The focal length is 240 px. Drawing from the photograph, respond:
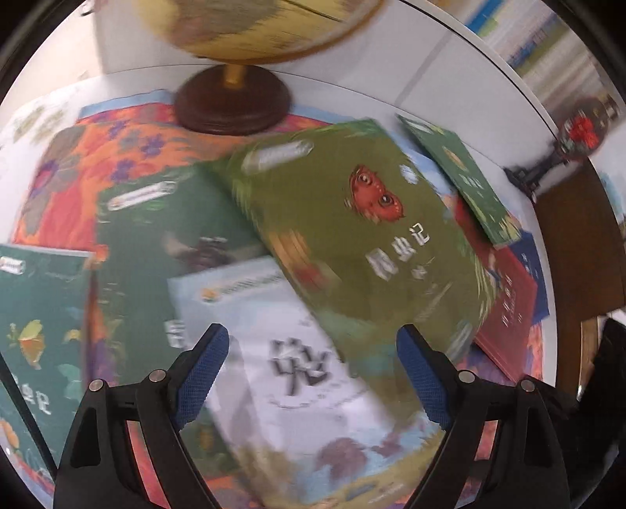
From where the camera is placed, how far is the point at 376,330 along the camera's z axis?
146mm

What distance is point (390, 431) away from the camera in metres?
0.129

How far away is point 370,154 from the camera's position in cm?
19.7

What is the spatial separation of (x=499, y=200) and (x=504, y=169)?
0.191m

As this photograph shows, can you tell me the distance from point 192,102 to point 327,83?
19.5 centimetres

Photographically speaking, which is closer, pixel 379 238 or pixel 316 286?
pixel 316 286

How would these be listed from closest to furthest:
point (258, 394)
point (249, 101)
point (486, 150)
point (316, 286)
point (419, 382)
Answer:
1. point (419, 382)
2. point (258, 394)
3. point (316, 286)
4. point (249, 101)
5. point (486, 150)

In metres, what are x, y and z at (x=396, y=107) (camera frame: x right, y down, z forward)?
(0.134, -0.238, 0.303)

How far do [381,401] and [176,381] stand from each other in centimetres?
12.6

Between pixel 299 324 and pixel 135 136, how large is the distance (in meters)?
0.213

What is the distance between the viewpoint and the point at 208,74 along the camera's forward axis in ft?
0.626

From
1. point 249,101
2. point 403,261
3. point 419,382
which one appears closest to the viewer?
point 419,382

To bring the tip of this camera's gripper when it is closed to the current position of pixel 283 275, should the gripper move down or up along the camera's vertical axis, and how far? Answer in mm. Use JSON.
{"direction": "up", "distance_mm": 26}

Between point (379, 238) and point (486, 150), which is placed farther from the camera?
point (486, 150)

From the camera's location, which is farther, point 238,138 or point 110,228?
point 238,138

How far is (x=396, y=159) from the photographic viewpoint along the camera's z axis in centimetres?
20.5

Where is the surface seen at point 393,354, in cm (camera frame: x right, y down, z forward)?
(5.5, 6.2, 14.4)

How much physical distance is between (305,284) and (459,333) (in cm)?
13.5

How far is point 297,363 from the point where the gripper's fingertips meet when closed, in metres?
0.025

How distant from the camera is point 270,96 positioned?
0.206 m

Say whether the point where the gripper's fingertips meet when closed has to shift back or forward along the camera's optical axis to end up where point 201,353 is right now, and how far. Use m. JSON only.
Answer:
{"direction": "back", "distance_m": 0.047}

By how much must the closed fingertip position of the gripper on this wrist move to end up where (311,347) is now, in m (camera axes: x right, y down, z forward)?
(0.001, 0.015, 0.003)

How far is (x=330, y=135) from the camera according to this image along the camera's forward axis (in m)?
0.193

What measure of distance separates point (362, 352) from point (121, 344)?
0.154m

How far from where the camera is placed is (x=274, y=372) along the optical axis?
0.403 feet

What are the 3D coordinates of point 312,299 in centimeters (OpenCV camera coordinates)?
(0.1, 2.3, 14.2)

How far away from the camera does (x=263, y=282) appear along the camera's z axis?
13.7 centimetres
